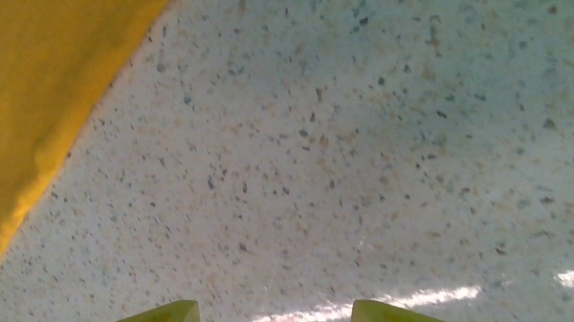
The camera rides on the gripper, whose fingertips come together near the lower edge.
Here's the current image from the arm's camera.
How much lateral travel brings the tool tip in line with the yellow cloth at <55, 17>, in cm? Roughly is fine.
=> left by 10 cm
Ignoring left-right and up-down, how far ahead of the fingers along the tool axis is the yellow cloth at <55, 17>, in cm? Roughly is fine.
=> approx. 11 cm
